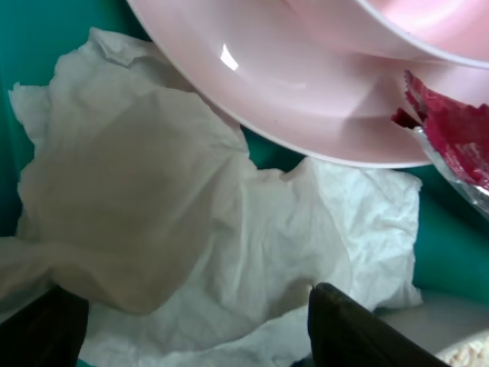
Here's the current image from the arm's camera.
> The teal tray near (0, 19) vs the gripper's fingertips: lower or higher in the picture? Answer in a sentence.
The teal tray near (0, 19) is higher in the picture.
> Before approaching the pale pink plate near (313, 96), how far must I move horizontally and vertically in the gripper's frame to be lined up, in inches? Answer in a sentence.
Move the gripper 1.6 in to the right and 1.6 in up.
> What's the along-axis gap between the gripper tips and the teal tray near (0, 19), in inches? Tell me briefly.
2.0 in along the approach axis.
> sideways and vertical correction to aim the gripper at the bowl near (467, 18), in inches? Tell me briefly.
Slide 3.7 in to the right and 2.6 in up.
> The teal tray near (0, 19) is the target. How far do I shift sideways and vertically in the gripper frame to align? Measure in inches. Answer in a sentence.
The gripper should go 2.4 in to the left and 2.6 in up.
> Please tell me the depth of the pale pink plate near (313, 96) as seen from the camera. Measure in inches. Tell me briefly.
It's 4.9 in away.
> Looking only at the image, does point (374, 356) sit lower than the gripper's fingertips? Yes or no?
Yes.
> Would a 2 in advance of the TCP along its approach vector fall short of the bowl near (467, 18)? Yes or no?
yes
